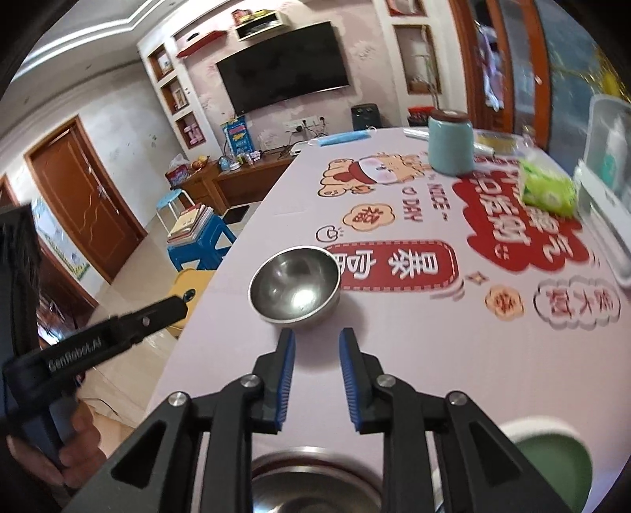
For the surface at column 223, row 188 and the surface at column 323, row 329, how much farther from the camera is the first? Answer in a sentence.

Taking the surface at column 323, row 329 as the reference, the surface at column 223, row 188 is farther away by 191.2cm.

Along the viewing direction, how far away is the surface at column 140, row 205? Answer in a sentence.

From the look of it, the surface at column 140, row 205 is 265.6cm from the camera.

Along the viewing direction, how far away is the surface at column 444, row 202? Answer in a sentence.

The range from the camera to the surface at column 444, row 202 is 39.0cm.

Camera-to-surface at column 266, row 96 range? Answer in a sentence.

From the viewpoint of this photo, the surface at column 266, row 96 is 170.3cm away.

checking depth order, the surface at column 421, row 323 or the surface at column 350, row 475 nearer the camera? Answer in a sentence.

In the comparison between the surface at column 421, row 323 and the surface at column 350, row 475, the closer to the camera is the surface at column 350, row 475.

